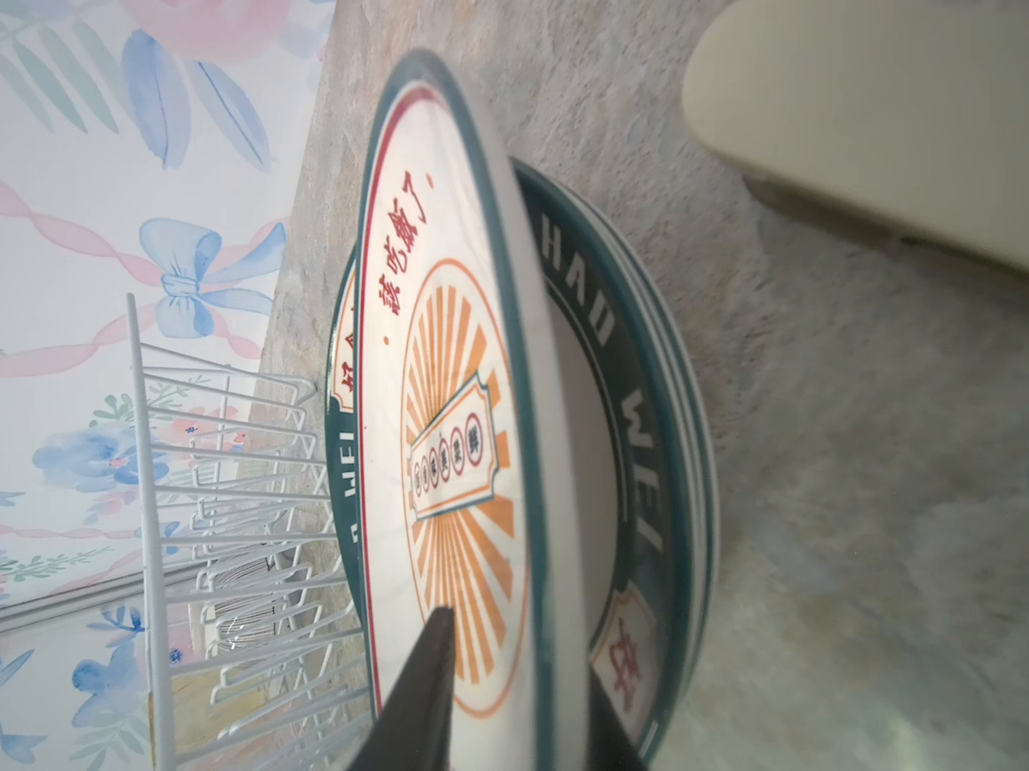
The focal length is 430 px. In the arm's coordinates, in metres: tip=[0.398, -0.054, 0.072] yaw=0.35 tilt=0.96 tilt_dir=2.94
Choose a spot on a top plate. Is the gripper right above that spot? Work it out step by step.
Top plate: at (462, 426)
Going straight down, the gripper lands at: (638, 559)
Gap right in the image ~ -0.038 m
Gap up in the image ~ 0.037 m
Image right, in the arm's axes = (cos(yaw), sin(yaw)) = (cos(0.35), sin(0.35)) = (0.939, 0.343)
Image up, in the arm's axes = (-sin(yaw), cos(yaw)) = (-0.343, 0.939)
Move = gap right * image right + gap up * image up = -0.038 * (0.939, 0.343) + 0.037 * (-0.343, 0.939) = (-0.048, 0.022) m
Goal = tip + move = (0.398, -0.054) + (-0.048, 0.022) = (0.350, -0.032) m
Distance to move = sqrt((-0.048)**2 + 0.022**2) = 0.053 m
Lined up (within 0.02 m)? 0.053 >= 0.02, so no
